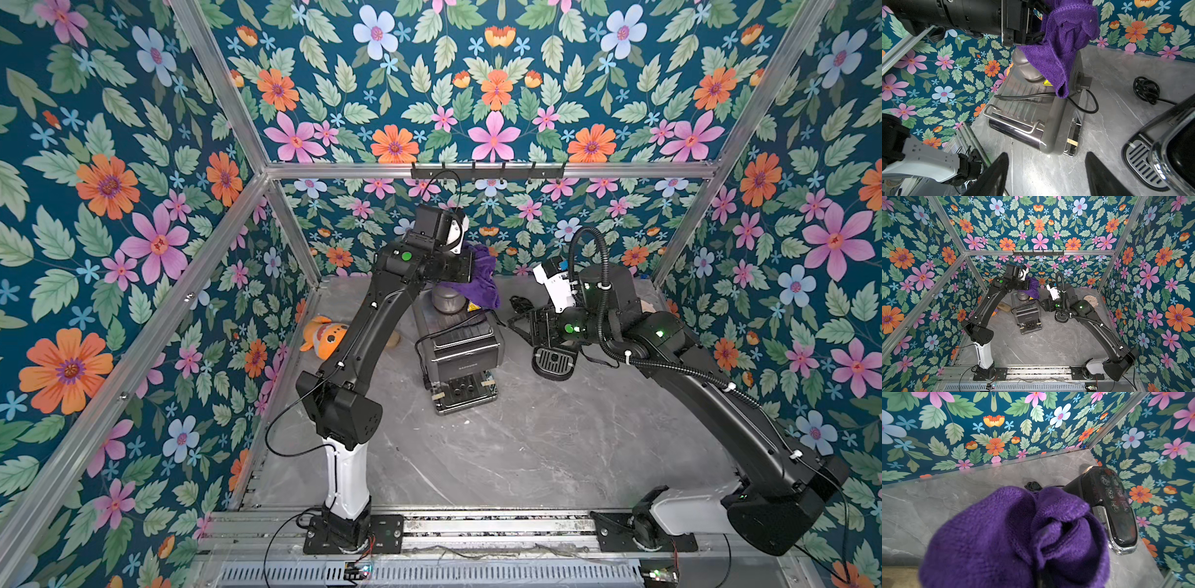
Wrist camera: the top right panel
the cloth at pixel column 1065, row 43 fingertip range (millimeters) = 148
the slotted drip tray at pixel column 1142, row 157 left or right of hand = right
